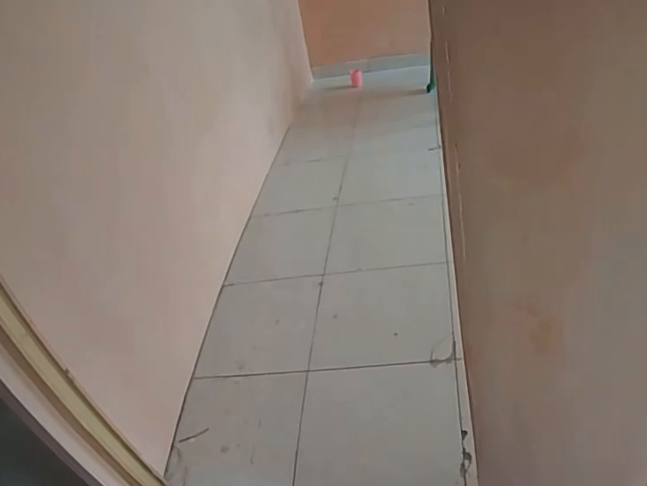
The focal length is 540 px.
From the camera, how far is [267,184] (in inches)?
84.16

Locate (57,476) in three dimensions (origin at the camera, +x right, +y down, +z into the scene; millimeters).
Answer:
(-723, 549, 1182)

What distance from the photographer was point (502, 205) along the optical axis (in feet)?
1.606

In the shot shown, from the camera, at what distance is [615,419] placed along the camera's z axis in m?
0.686

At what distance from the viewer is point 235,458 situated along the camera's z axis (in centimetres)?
122.1

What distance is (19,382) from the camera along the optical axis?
824 millimetres

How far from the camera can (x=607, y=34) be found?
1.241 ft

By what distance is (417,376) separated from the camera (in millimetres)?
1314

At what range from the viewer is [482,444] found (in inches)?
29.87

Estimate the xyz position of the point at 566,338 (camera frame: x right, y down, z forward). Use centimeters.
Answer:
(28.5, 11.1, 58.6)

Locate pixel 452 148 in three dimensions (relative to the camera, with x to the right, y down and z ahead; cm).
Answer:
(11.3, -8.6, 47.4)

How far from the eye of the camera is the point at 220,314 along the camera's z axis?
5.326 ft
